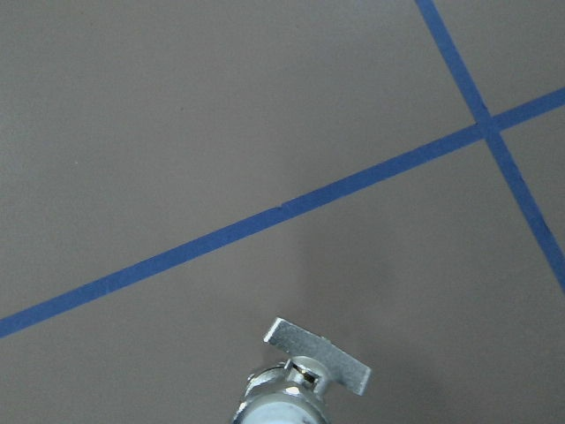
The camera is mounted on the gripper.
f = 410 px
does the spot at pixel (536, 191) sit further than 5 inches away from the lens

Yes.

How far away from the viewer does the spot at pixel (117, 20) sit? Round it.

About 10 inches.

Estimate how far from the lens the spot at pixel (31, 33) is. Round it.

About 10 inches.

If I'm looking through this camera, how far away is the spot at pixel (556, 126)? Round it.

About 10 inches.

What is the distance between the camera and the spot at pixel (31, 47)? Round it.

About 10 inches.

